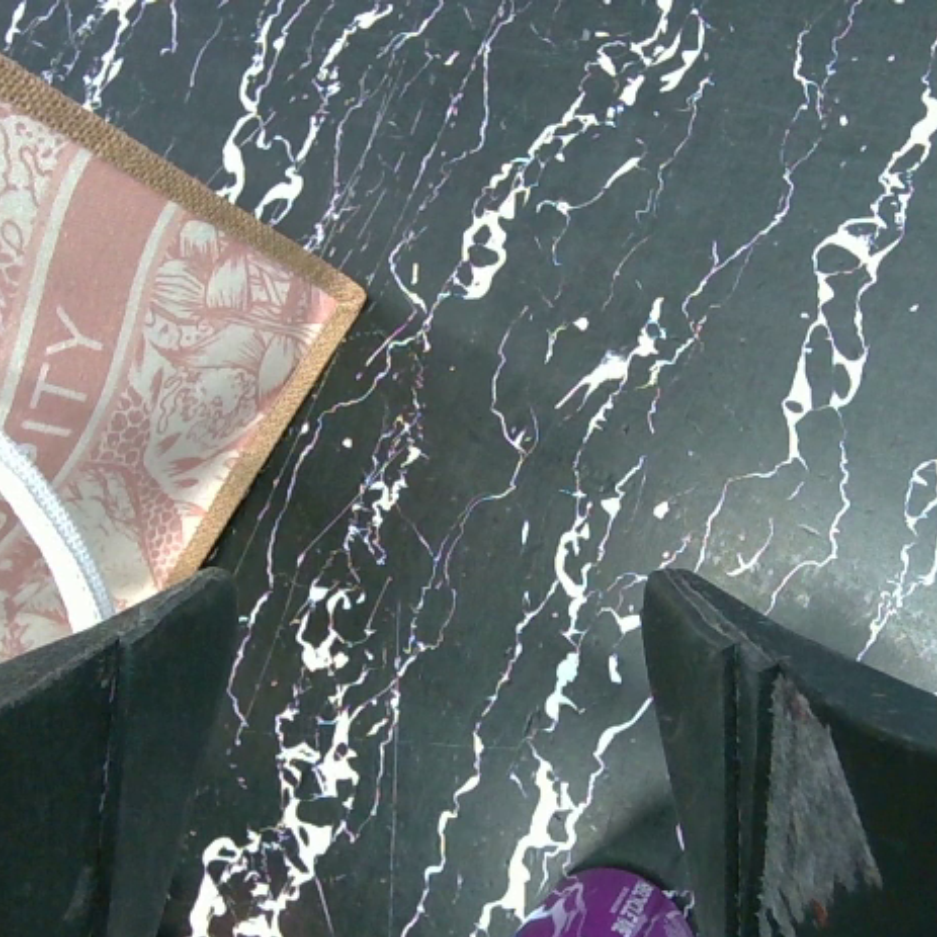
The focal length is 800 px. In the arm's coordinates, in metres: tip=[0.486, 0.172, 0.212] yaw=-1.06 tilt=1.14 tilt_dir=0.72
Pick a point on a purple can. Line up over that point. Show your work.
Purple can: pixel (606, 919)
Where the gripper would land: (641, 626)
Offset right in the picture ≈ -0.003 m
Offset up in the picture ≈ -0.096 m
Picture right, in the arm's axes = (cos(yaw), sin(yaw)) = (cos(-1.06), sin(-1.06)) = (0.489, -0.872)
Picture up, in the arm's axes = (-sin(yaw), cos(yaw)) = (0.872, 0.489)
Move = offset right * picture right + offset up * picture up = -0.003 * (0.489, -0.872) + (-0.096) * (0.872, 0.489) = (-0.085, -0.044) m
New position = tip + move = (0.486, 0.172) + (-0.085, -0.044) = (0.401, 0.128) m
Length of the move = sqrt((-0.085)^2 + (-0.044)^2) = 0.096 m
Already lined up (within 0.02 m)? 0.096 >= 0.02, so no
